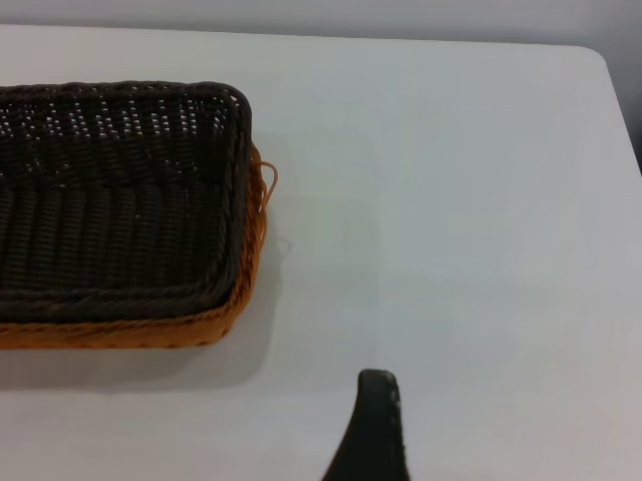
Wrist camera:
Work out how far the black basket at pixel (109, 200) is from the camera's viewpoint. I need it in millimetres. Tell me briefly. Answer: Somewhere near 558 mm.
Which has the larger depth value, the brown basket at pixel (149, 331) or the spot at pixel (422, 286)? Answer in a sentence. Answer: That would be the spot at pixel (422, 286).
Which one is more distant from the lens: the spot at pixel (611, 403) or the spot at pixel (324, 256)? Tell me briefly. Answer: the spot at pixel (324, 256)
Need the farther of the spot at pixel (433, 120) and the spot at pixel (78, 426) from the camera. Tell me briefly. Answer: Farther: the spot at pixel (433, 120)
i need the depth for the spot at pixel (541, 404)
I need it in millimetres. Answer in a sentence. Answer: The spot at pixel (541, 404) sits about 465 mm away.
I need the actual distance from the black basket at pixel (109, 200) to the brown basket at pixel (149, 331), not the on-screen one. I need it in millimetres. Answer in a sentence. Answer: I'd say 191 mm.
